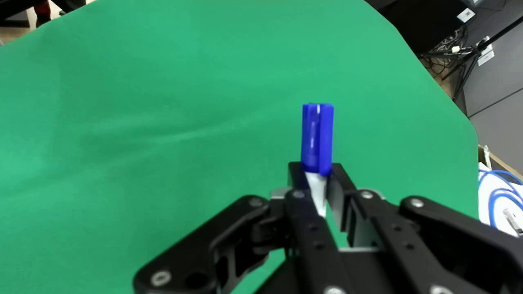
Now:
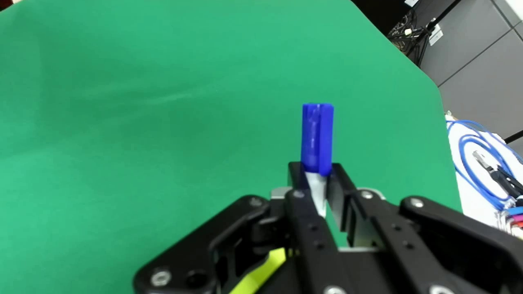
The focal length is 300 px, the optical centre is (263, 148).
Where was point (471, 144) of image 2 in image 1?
[503, 199]
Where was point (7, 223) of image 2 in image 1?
out of view
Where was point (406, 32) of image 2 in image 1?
[453, 50]
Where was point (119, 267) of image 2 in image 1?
out of view
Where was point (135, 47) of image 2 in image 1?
[156, 77]
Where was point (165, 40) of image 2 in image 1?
[188, 69]
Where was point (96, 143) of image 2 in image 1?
[100, 184]
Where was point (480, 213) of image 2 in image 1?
hidden
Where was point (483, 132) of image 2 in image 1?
[518, 186]
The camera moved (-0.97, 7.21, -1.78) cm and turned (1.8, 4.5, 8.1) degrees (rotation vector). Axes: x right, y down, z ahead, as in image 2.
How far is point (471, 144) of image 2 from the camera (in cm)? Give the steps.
In image 1: (503, 199)
Lens distortion: small
With the camera's turn undone = (503, 199) rotated by (-1.8, -4.5, -8.1) degrees = (473, 175)
Disparity in y = 175 - 144 = 31 px
Pixels from centre = 175 - 148 = 27 px
Depth = (focal length · move down - pixels from centre · move ahead) / disparity = (300 · 7.21 - 27 · (-1.78)) / 31 = (2163 - (-48.06)) / 31 = 2211.06 / 31 = 71.3 cm
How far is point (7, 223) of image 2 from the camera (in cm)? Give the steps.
In image 1: out of view, so can't triangulate
Depth ≈ 23.0 cm
